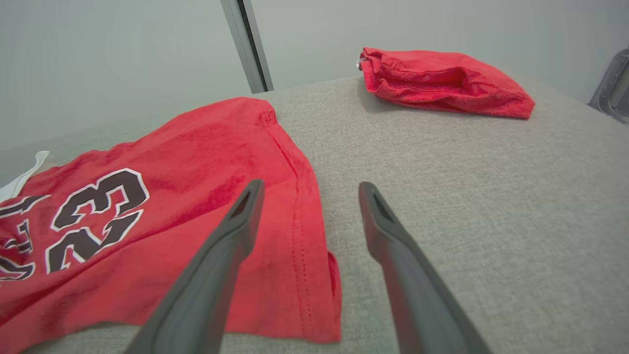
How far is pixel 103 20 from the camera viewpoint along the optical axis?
531mm

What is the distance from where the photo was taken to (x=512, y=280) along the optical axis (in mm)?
121

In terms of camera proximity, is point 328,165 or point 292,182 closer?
point 292,182

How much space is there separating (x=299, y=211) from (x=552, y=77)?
2.959ft

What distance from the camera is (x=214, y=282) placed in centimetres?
6.3

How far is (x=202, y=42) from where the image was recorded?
22.51 inches

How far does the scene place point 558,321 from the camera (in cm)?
10.4

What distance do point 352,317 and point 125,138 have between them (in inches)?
14.10

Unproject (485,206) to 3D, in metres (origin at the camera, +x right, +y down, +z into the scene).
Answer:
(0.115, 0.022, 0.155)

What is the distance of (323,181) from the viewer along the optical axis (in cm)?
19.1

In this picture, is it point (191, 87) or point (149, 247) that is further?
point (191, 87)

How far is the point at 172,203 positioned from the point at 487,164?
0.242m

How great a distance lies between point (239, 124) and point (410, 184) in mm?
167

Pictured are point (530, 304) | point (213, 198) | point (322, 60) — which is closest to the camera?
point (530, 304)

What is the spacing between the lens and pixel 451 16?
55.4cm

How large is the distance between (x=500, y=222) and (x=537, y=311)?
0.052m

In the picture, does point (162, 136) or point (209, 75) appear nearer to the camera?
point (162, 136)

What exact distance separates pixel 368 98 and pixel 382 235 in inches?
9.37

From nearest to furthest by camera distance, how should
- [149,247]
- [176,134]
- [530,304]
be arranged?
[530,304], [149,247], [176,134]

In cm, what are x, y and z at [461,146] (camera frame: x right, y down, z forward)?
(12.6, -2.3, 20.0)

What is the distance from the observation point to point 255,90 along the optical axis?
25.80 inches

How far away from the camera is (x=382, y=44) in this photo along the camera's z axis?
590 millimetres

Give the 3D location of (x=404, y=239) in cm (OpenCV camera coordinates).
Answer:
(3.0, 2.1, 7.7)
